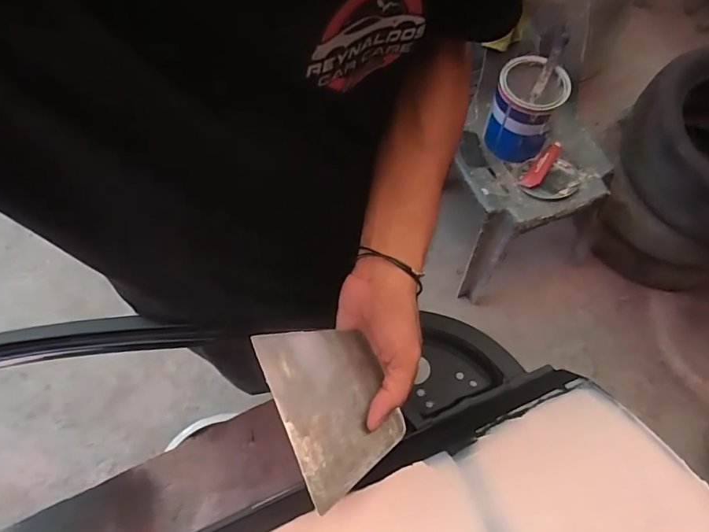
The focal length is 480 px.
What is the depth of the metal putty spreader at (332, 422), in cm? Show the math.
Edge pixels: (255, 335), (323, 514)
True size: about 15.9 cm
Size in the image = sqrt((323 - 255)^2 + (514 - 335)^2) = 191 px
Distance from the camera = focal length * true size / size in the image = 480 * 15.9 / 191 = 40.0 cm
